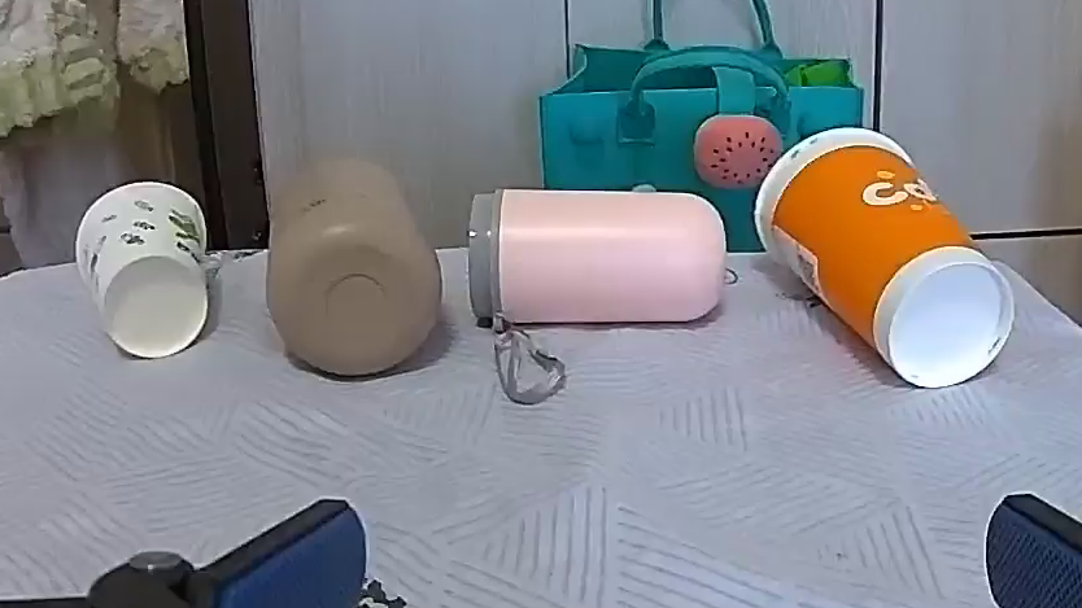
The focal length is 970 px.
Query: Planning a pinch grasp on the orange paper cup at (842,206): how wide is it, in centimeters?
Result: 6.6 cm
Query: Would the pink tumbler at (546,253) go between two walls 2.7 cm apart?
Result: Nope
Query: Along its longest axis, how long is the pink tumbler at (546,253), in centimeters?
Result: 11.2 cm
